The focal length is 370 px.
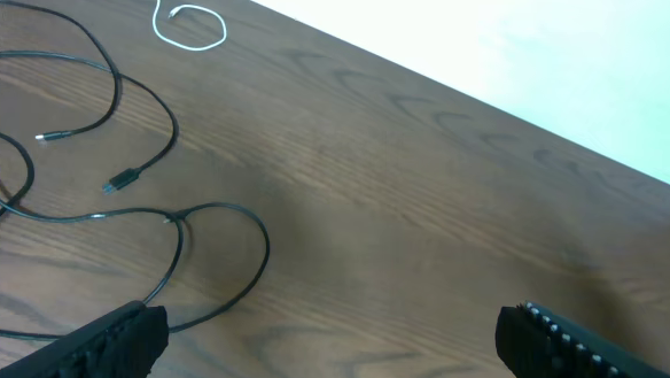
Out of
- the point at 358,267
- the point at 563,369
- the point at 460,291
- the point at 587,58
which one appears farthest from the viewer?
the point at 587,58

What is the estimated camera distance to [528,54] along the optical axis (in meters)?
0.687

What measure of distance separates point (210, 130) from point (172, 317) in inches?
9.99

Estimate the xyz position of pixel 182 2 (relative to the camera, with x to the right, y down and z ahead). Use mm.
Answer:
(-256, -313, 624)

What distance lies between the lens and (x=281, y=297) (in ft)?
1.464

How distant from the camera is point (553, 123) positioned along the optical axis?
2.633 feet

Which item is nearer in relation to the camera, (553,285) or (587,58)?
(553,285)

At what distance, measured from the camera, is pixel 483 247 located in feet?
1.945

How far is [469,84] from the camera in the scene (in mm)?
758

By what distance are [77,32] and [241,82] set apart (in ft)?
0.767

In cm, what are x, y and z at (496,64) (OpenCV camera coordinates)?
(30.9, -23.8, 71.4)

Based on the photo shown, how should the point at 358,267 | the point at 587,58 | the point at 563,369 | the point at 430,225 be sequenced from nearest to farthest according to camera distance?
the point at 563,369 < the point at 358,267 < the point at 430,225 < the point at 587,58

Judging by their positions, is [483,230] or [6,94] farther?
[483,230]

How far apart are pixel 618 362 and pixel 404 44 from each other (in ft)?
2.364

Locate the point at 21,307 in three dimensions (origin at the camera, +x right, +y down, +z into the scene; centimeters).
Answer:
(-30.3, 11.4, 35.5)

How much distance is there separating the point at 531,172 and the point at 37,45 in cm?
83.4

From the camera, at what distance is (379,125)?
2.109 ft

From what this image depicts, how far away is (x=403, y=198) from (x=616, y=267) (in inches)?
17.49

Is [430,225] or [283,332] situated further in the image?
[430,225]

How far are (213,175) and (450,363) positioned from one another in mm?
393

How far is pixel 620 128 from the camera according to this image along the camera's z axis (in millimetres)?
787

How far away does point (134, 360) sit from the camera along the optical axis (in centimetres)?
8.0

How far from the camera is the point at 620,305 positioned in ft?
2.089
